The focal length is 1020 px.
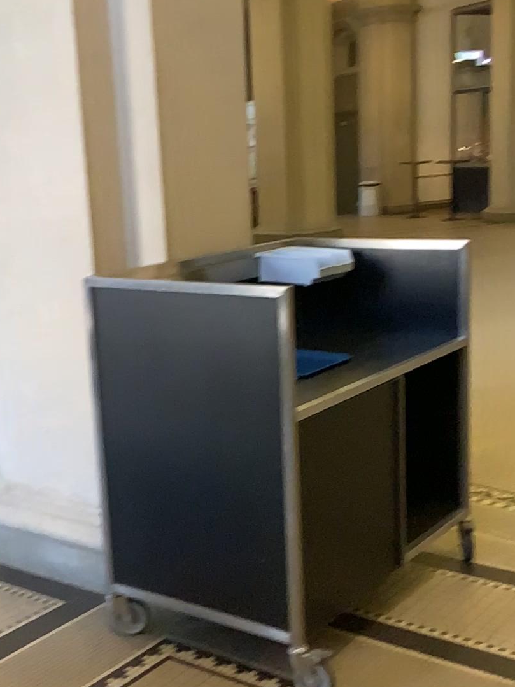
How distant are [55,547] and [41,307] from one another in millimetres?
897

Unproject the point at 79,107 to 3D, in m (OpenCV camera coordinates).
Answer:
(-0.61, -0.81, 3.49)

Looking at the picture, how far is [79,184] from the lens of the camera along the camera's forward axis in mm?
3525

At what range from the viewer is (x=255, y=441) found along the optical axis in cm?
285

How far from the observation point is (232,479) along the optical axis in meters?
2.93

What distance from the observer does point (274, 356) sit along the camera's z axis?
2759 mm

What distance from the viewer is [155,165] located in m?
3.56

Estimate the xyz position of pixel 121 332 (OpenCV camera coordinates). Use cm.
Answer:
(-40, -3, 303)

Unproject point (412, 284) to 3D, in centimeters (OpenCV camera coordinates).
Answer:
(58, -22, 381)

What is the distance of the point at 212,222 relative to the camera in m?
3.83

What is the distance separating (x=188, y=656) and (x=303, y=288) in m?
1.41

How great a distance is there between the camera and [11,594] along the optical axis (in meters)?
3.67

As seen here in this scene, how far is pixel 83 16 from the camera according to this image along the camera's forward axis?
11.4ft

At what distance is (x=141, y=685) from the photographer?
300 centimetres

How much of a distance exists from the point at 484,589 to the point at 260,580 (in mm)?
1006
